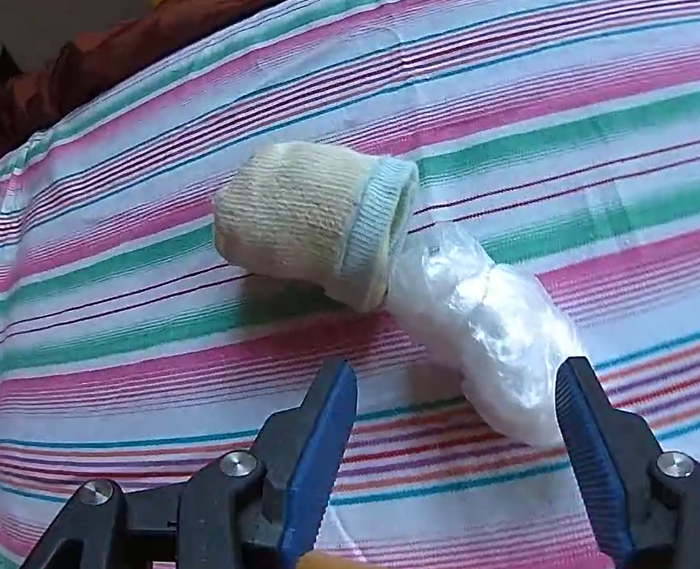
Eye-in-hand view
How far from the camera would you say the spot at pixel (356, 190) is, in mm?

173 millimeters

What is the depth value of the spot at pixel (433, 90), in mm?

224 millimeters

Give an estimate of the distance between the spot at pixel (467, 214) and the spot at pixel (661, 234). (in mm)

78 millimeters

